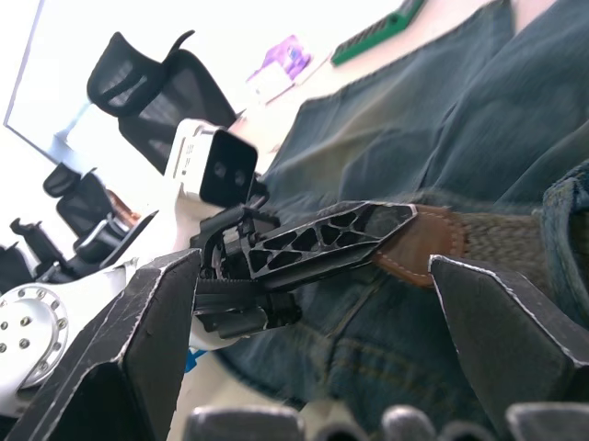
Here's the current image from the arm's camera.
Prompt: Checking: how far is the point at [500, 242] from my camera right now in millimetres? Format: JSON
Response: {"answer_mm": 134}

Prompt: Quick one: depth of the point at [543, 382] in millimetres? Format: JSON
Response: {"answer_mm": 63}

Prompt: So how far away from us is the point at [441, 275] in this picture in millimetres? Format: JSON
Response: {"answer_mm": 101}

Prompt: I need the actual distance from the point at [473, 270] to the point at [284, 425], not the on-screen one. Measure in millimetres. Format: JSON
Response: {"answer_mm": 56}

